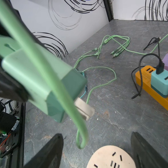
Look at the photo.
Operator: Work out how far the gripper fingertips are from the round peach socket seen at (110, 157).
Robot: 4.6 in.
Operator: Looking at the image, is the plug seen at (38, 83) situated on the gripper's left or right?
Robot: Left.
